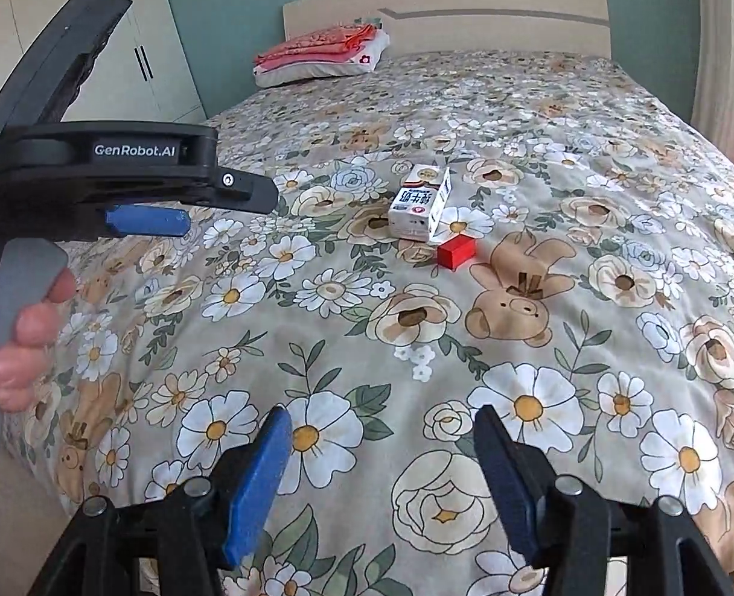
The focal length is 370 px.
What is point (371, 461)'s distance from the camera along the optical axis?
8.57 inches

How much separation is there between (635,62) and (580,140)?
4.956 ft

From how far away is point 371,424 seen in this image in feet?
0.786

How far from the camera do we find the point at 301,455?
0.230 m

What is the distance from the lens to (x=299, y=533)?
7.57 inches

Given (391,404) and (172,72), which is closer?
(391,404)

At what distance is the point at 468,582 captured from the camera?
0.152m

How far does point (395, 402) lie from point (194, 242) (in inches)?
15.97

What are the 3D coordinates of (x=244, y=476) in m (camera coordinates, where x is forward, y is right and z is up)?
(0.081, -0.031, -0.044)

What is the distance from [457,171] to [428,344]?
32.8 centimetres

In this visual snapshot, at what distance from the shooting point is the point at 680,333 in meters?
0.240

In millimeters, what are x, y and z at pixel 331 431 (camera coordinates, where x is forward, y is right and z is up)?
(240, -25, -90)

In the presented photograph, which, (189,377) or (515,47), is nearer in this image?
(189,377)

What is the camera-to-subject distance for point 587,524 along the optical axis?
0.055m

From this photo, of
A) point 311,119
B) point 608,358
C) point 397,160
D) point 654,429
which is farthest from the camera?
point 311,119

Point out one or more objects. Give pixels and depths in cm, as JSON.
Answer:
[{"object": "white wardrobe", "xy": [110, 85], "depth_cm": 157.6}]

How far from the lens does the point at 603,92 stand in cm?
87.8

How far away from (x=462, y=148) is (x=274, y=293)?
40.8 centimetres
